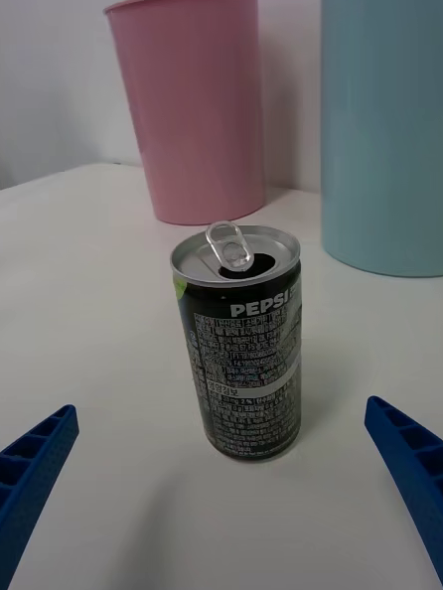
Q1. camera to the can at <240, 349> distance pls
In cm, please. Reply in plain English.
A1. About 15 centimetres.

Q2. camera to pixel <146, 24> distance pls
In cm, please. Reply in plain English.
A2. About 37 centimetres.

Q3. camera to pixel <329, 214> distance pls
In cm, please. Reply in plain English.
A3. About 35 centimetres.

